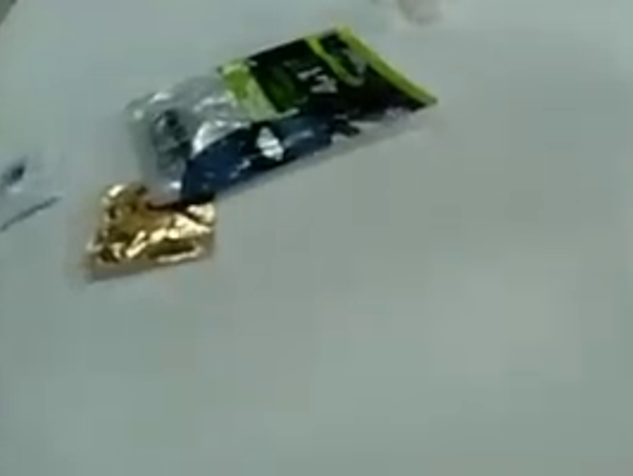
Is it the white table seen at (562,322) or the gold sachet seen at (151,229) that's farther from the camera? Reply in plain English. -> Of the white table seen at (562,322) and the gold sachet seen at (151,229), the one farther from the camera is the gold sachet.
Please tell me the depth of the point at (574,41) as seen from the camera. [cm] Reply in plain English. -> In camera coordinates, the point at (574,41) has a depth of 31.5cm.
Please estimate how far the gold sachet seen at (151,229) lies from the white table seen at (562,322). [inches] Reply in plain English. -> The vector from the gold sachet seen at (151,229) to the white table seen at (562,322) has a length of 7.2in.
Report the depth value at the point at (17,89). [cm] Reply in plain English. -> The range from the camera to the point at (17,89) is 37.3cm.
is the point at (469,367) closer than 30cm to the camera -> yep
